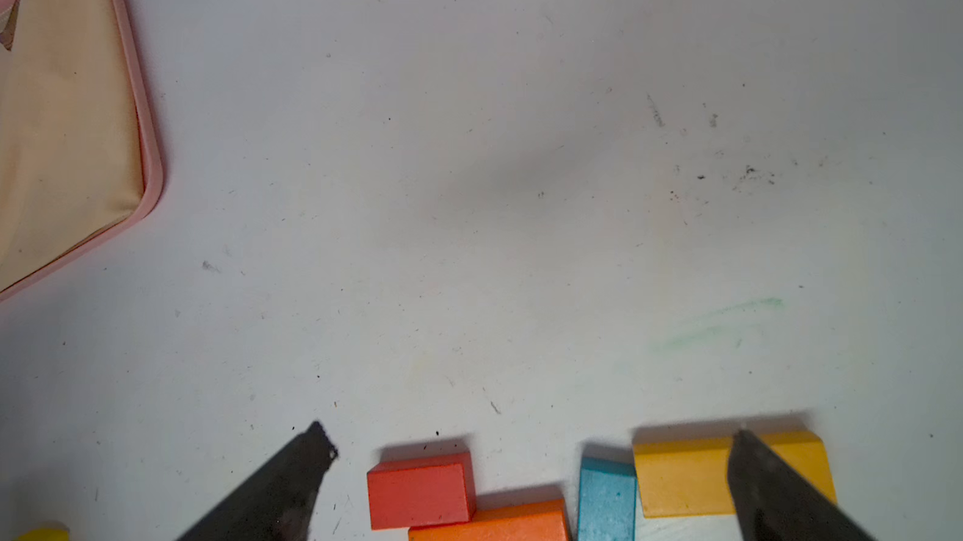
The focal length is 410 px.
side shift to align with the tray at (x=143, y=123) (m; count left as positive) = +0.287
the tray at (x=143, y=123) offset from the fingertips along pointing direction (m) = 0.246
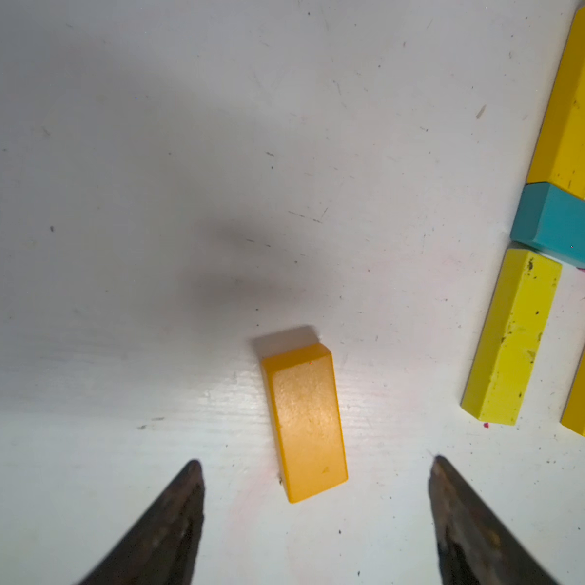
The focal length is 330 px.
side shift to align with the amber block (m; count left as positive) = +0.003
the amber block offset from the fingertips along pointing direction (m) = 0.039
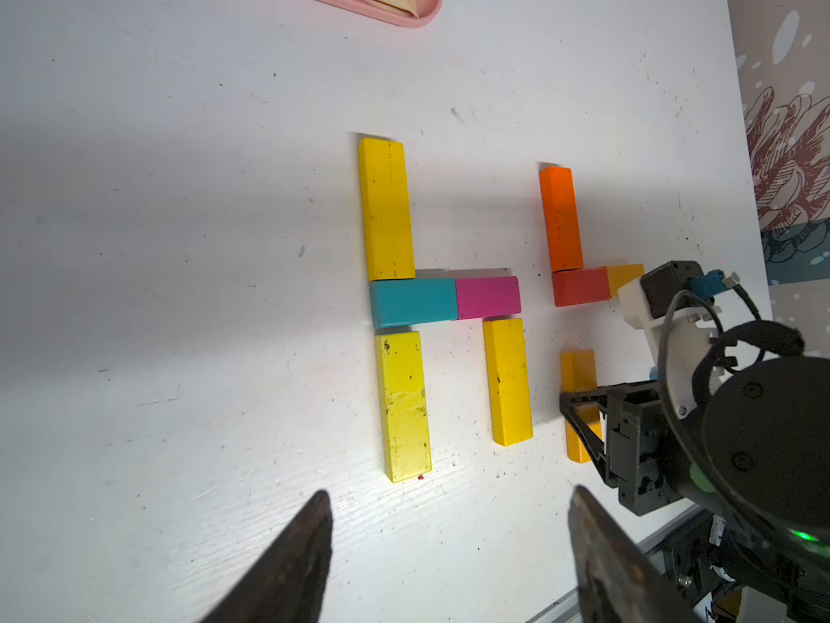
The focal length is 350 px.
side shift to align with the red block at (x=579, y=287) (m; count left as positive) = -0.120
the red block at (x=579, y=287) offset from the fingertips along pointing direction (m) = 0.226
